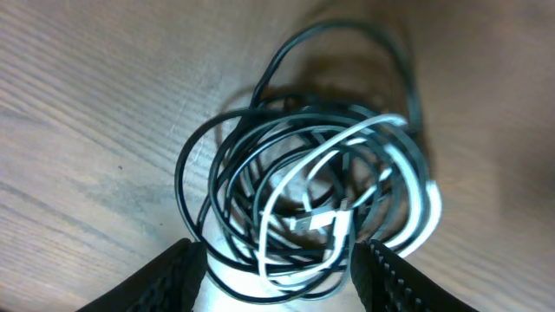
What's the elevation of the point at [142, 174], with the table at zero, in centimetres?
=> about 0.0 centimetres
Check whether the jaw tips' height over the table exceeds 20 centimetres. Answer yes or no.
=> no
